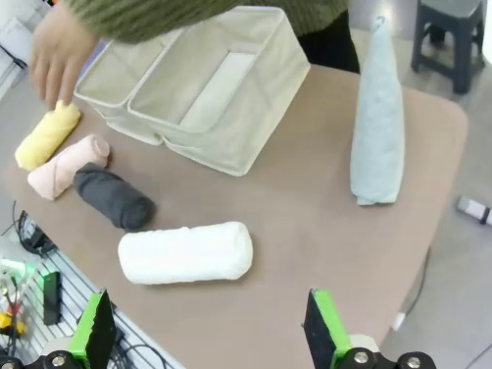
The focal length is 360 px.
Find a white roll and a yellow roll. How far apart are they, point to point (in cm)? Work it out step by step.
White roll: at (208, 252), depth ≈ 51.2 cm
Yellow roll: at (58, 123), depth ≈ 90.2 cm
Offset in the image plane ≈ 49.8 cm
Depth offset = 90.2 - 51.2 = 39.0 cm
Straight-line distance = √(offset in the image plane² + depth offset²) = √(49.8² + 39.0²) = 63.3 cm
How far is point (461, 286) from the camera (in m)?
1.087
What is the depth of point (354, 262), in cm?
47.7
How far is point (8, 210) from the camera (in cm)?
258.8
